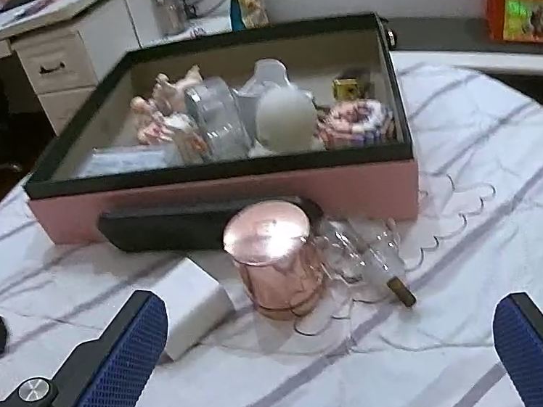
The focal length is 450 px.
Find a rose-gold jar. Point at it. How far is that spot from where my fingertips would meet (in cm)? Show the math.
Where the fingertips would meet: at (330, 300), depth ≈ 12.9 cm
Rose-gold jar: at (268, 241), depth ≈ 22.1 cm
Ahead = object depth - fingertip depth = 22.1 - 12.9 = 9.2 cm
Right of the fingertips ≈ -3.0 cm
Down from the fingertips ≈ -0.4 cm
Distance = √(ahead² + right² + down²) = √(9.2² + (-3.0)² + (-0.4)²) = 9.7 cm
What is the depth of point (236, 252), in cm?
21.9
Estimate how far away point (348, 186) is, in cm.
26.6
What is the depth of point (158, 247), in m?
0.283
